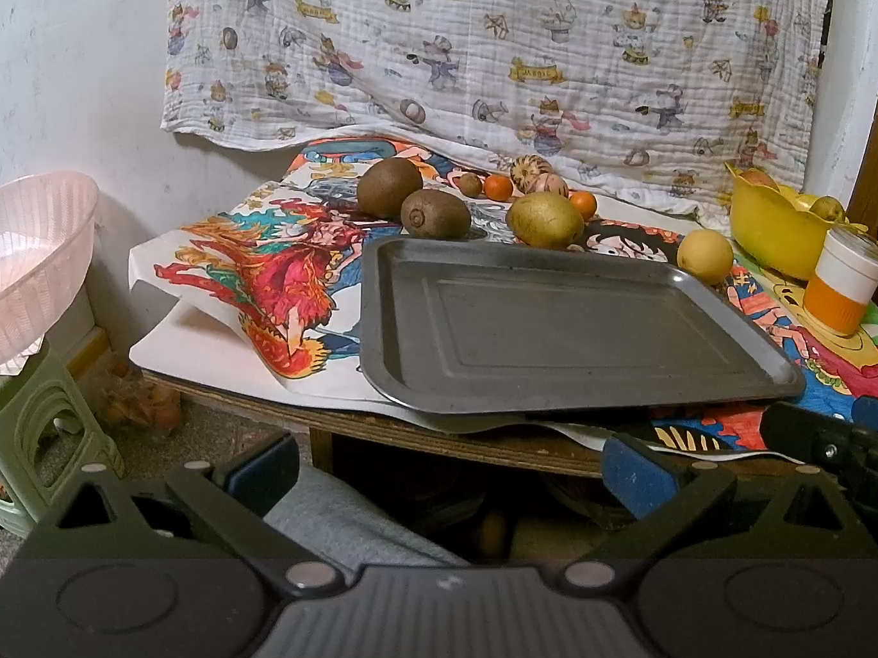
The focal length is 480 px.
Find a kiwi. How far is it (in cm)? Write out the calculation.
Location: (433, 213)
Endpoints: (400, 213), (470, 213)
Span in the image = 470 - 400 = 70 px
Physical span ≈ 5.9 cm
Depth = focal length × physical span / span in the image = 480 × 5.9 / 70 = 40.5 cm
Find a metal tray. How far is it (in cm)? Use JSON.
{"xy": [465, 326], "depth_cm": 30.0}
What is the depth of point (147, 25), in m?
0.560
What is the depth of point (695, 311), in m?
0.374
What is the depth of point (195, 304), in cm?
22.9
